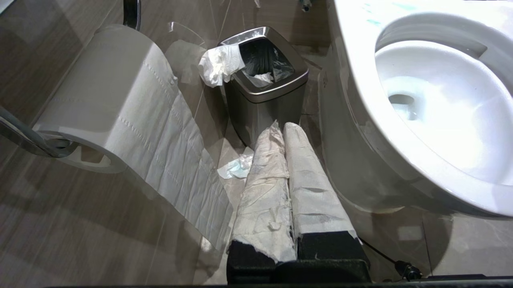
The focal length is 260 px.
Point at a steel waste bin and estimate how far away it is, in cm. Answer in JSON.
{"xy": [264, 96], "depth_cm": 62.2}
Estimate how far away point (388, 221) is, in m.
0.786
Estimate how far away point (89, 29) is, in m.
0.272
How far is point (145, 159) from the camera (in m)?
0.216
